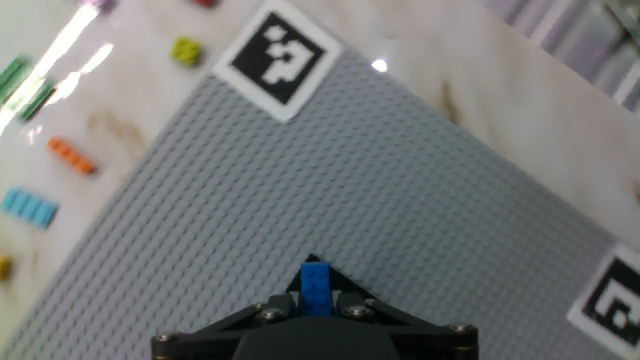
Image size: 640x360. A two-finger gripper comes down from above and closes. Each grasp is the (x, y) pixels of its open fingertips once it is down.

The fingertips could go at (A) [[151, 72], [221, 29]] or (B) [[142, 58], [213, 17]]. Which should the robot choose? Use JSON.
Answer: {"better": "A", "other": "slips"}

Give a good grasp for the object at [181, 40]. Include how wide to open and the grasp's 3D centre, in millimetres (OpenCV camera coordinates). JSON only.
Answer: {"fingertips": [[161, 67], [214, 37]], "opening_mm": 42, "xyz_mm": [-94, -86, 315]}

